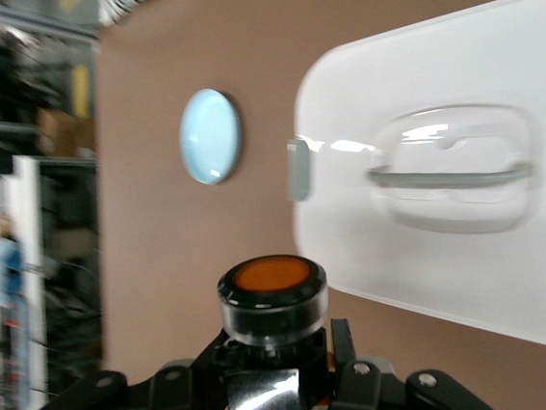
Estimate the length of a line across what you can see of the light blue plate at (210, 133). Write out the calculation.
Real span ~ 18.5 cm
Edge pixels: (210, 90), (210, 183)
Span in pixels = 183 - 90 = 93 px
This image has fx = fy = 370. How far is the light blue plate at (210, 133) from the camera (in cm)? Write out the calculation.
Distance from the camera = focal length * real span / span in pixels = 370 * 18.5 / 93 = 73.6 cm
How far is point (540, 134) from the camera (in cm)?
24.6
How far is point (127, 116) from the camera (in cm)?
103.8
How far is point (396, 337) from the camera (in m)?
0.50
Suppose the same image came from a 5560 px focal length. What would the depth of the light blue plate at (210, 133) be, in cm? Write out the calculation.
Distance from the camera = focal length * real span / span in pixels = 5560 * 18.5 / 93 = 1106.0 cm
